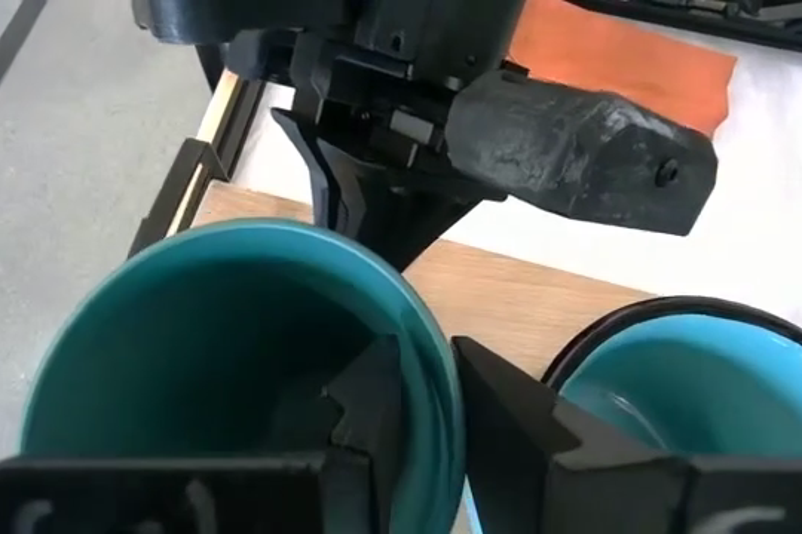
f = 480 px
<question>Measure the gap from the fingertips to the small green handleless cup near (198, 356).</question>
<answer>My estimate: 2.5 in.</answer>
